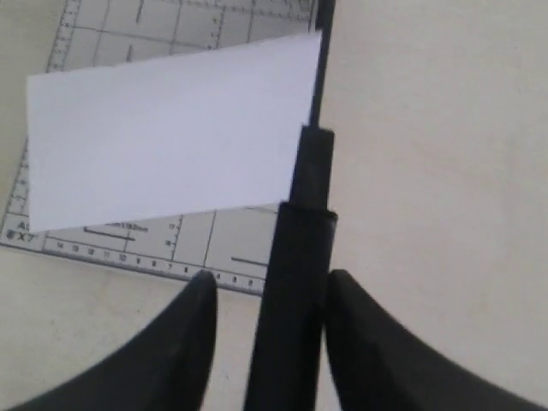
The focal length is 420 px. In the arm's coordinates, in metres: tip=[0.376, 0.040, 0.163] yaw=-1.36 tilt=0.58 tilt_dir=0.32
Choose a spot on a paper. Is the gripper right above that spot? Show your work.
Paper: pixel (181, 134)
Spot straight below the gripper: (270, 300)
Offset right in the image ≈ -0.064 m
Offset up in the image ≈ 0.096 m
Image right, in the arm's axes = (cos(yaw), sin(yaw)) = (cos(-1.36), sin(-1.36)) = (0.209, -0.978)
Image up, in the arm's axes = (-sin(yaw), cos(yaw)) = (0.978, 0.209)
Move = offset right × image right + offset up × image up = -0.064 × (0.209, -0.978) + 0.096 × (0.978, 0.209) = (0.081, 0.083) m
Goal = tip + move = (0.376, 0.040) + (0.081, 0.083) = (0.457, 0.123) m
Distance to move = √(0.081² + 0.083²) = 0.116 m
Lined up (within 0.02 m)? 0.116 ≥ 0.02, so no
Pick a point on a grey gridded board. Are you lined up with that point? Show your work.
Grey gridded board: pixel (101, 32)
Spot straight below the gripper: (270, 300)
Offset right in the image ≈ -0.122 m
Offset up in the image ≈ 0.168 m
Image right, in the arm's axes = (cos(yaw), sin(yaw)) = (cos(-1.36), sin(-1.36)) = (0.209, -0.978)
Image up, in the arm's axes = (-sin(yaw), cos(yaw)) = (0.978, 0.209)
Move = offset right × image right + offset up × image up = -0.122 × (0.209, -0.978) + 0.168 × (0.978, 0.209) = (0.139, 0.154) m
Goal = tip + move = (0.376, 0.040) + (0.139, 0.154) = (0.515, 0.194) m
Distance to move = √(0.139² + 0.154²) = 0.207 m
Lined up (within 0.02 m)? 0.207 ≥ 0.02, so no
